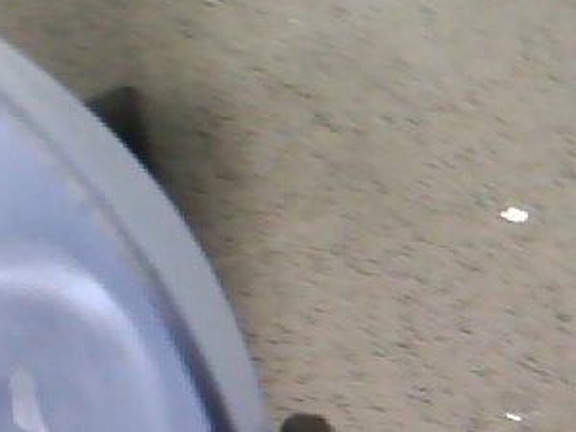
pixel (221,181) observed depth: 380 millimetres
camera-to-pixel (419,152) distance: 349 millimetres
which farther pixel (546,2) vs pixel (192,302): pixel (546,2)
